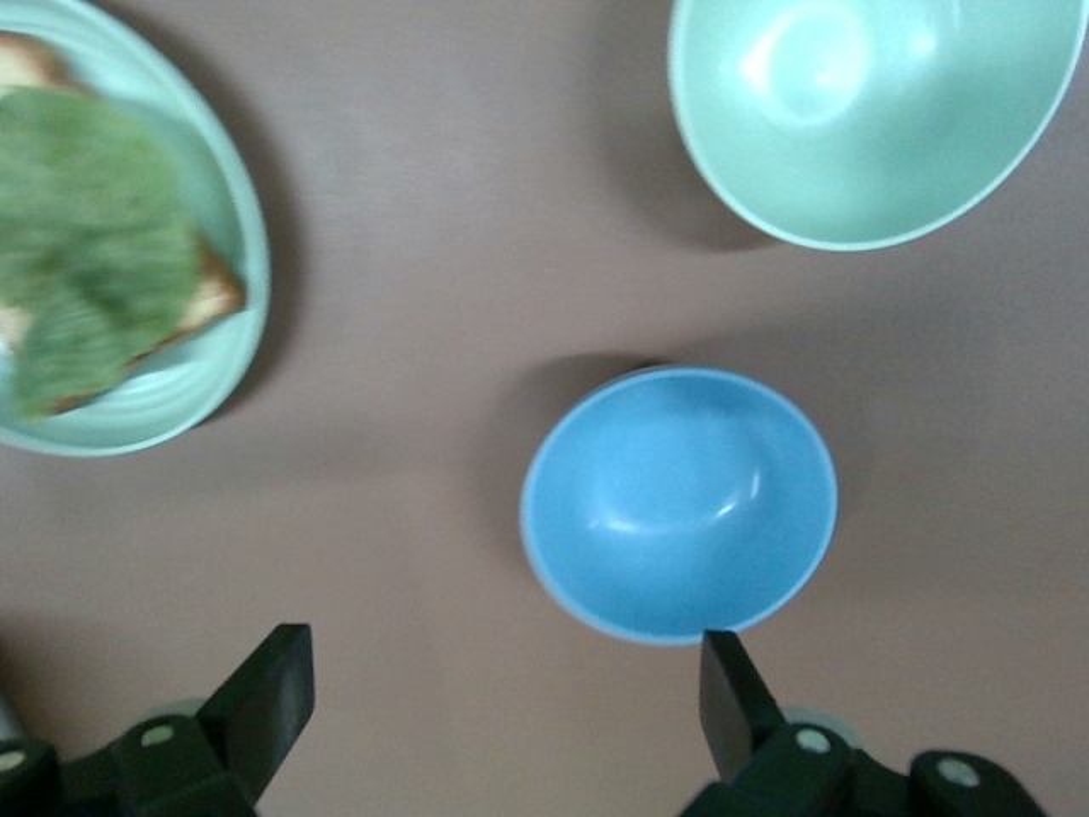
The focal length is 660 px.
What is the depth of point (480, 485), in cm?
34.6
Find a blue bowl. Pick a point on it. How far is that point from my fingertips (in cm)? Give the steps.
Where the fingertips would meet: pixel (508, 665), depth ≈ 16.4 cm
Blue bowl: pixel (678, 497), depth ≈ 33.6 cm
Ahead = object depth - fingertip depth = 33.6 - 16.4 = 17.2 cm
Right of the fingertips ≈ 7.6 cm
Down from the fingertips ≈ -2.0 cm
Straight-line distance = √(ahead² + right² + down²) = √(17.2² + 7.6² + (-2.0)²) = 18.9 cm
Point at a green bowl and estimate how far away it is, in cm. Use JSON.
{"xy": [848, 123], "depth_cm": 26.7}
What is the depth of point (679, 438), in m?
0.33
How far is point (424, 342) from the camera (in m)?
0.32
